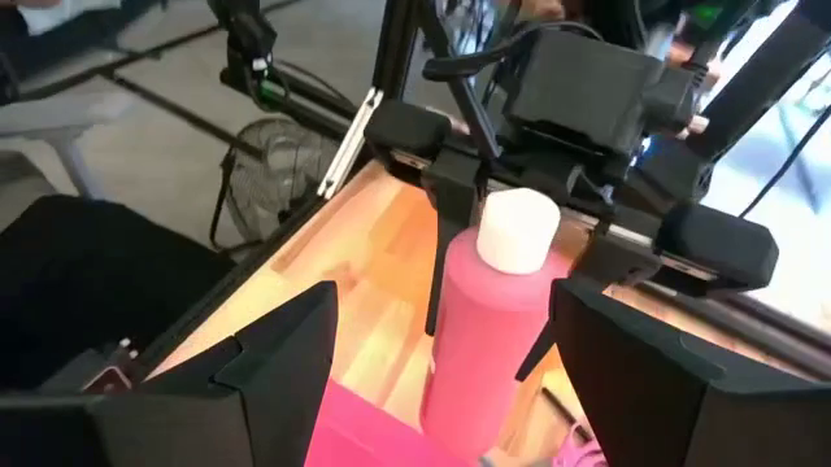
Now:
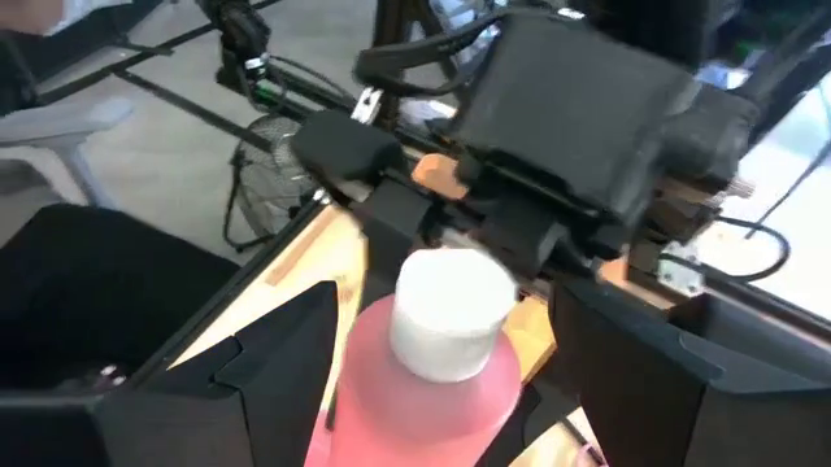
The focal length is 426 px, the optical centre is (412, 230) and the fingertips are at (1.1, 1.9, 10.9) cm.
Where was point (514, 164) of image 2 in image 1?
[549, 127]
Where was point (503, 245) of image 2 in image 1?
[540, 187]
